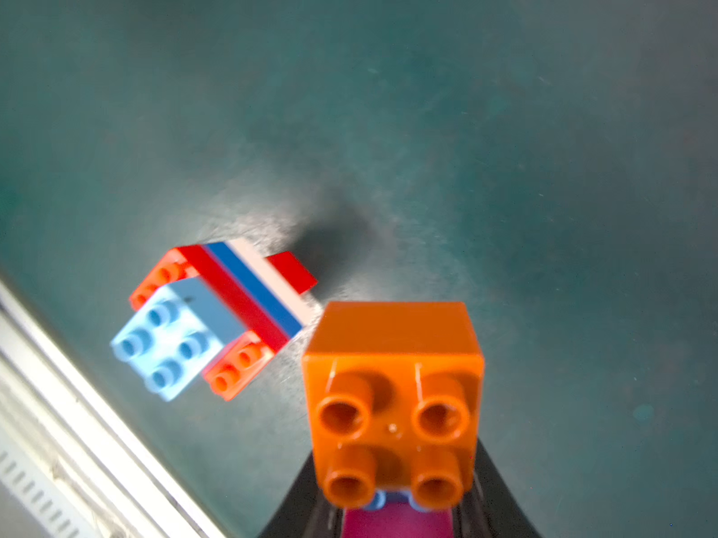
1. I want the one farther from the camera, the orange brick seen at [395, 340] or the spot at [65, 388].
spot at [65, 388]
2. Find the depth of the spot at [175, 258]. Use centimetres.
14.6
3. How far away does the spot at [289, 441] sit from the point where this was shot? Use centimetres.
26.1
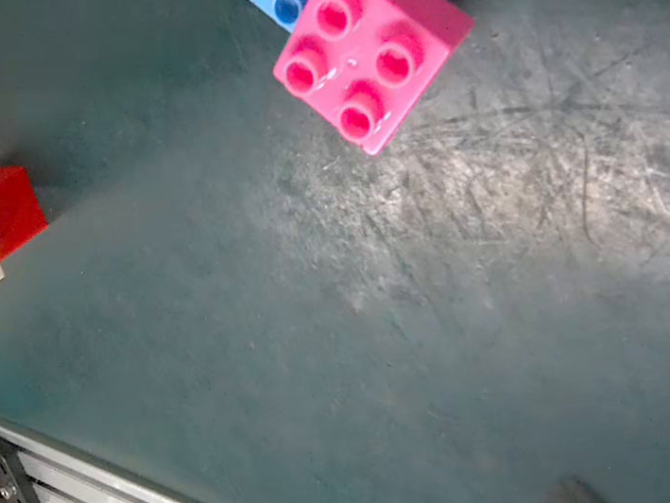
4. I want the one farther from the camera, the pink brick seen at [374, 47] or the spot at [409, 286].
spot at [409, 286]
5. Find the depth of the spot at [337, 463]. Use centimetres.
28.4
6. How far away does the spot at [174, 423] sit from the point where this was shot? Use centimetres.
33.0
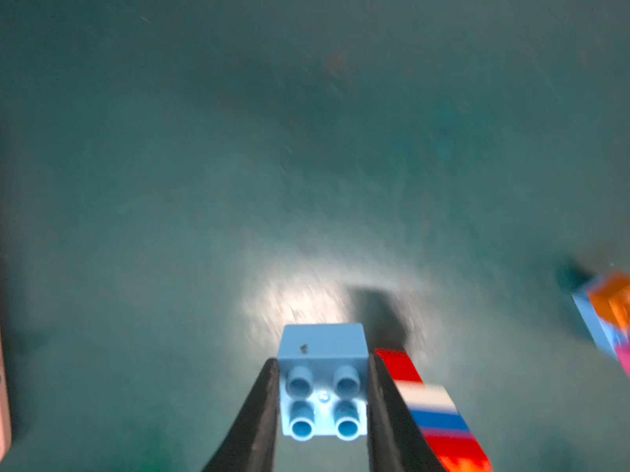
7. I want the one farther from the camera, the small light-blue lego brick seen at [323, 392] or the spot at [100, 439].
spot at [100, 439]
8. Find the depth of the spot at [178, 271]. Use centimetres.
22.4
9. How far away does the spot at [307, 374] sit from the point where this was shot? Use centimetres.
8.7
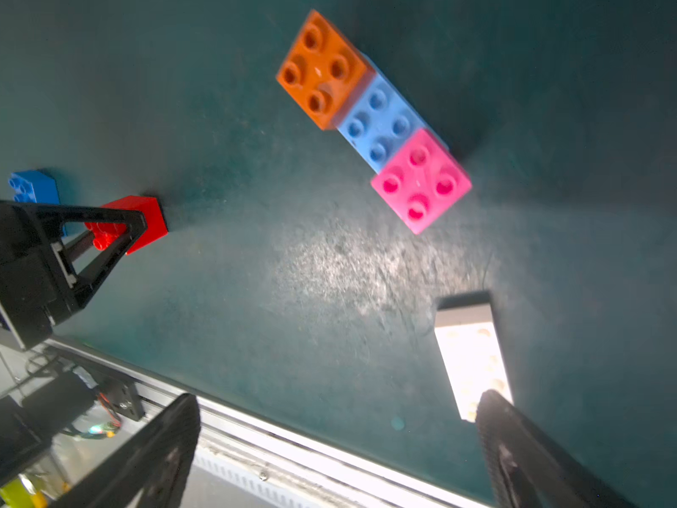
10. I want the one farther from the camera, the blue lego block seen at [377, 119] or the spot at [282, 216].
spot at [282, 216]
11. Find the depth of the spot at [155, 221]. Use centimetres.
24.4
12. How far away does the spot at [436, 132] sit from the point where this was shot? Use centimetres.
15.3
